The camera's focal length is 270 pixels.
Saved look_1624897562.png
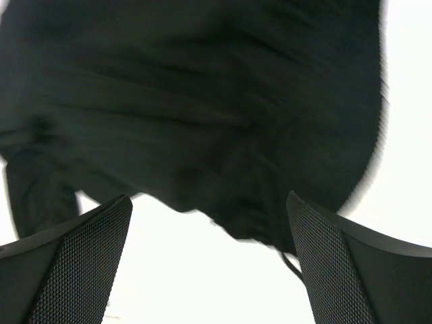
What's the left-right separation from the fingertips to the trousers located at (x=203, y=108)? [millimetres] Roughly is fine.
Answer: 7 mm left.
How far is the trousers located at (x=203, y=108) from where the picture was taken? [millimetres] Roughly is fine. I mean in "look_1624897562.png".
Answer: 250 mm.
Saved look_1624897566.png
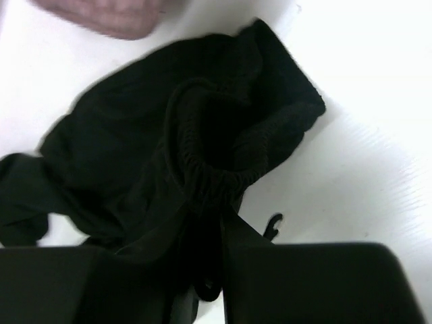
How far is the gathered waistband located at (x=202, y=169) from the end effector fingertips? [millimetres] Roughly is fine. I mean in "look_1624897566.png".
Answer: 32 mm.
